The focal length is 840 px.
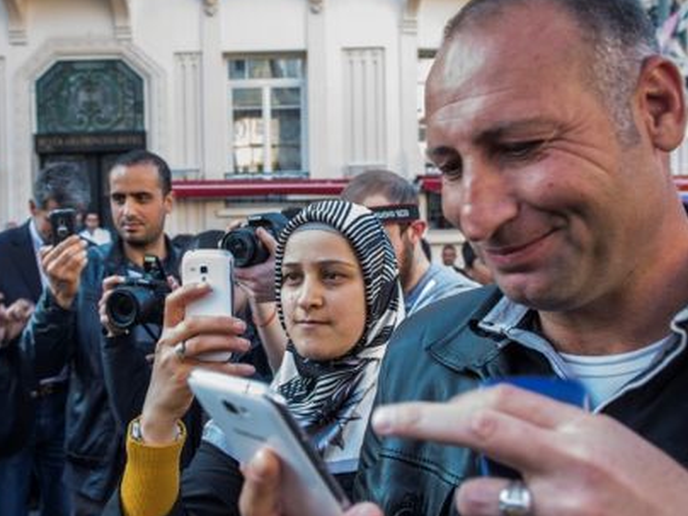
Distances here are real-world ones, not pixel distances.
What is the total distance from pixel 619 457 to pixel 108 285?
192 cm

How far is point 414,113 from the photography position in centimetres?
1325

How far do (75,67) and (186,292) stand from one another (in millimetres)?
12272

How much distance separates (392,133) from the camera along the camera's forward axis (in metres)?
13.2

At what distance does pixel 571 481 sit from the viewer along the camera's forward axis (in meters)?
0.77

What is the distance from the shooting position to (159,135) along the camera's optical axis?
13054 millimetres

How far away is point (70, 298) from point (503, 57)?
7.84 ft

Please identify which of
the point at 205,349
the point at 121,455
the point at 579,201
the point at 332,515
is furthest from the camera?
the point at 121,455

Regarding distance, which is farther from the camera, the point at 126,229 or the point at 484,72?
the point at 126,229

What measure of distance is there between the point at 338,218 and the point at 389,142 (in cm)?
1095

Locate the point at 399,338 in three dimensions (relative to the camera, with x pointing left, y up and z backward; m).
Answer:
(-0.10, -0.15, -1.58)

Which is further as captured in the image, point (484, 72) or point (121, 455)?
point (121, 455)

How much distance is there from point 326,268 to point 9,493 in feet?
7.67

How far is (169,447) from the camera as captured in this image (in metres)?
1.61

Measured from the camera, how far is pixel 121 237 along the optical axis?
142 inches

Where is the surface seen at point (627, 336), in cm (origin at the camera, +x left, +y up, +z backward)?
(-42, -12, -128)

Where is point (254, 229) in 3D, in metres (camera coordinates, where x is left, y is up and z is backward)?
(0.28, 0.09, -2.66)

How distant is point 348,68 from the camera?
1319 cm

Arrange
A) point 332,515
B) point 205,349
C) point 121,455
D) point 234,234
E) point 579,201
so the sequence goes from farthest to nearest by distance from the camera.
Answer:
point 121,455, point 234,234, point 205,349, point 579,201, point 332,515

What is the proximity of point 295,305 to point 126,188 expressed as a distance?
154 cm

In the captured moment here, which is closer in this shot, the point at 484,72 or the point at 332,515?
the point at 332,515

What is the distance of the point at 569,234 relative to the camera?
116 cm

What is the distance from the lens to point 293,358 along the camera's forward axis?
244 cm
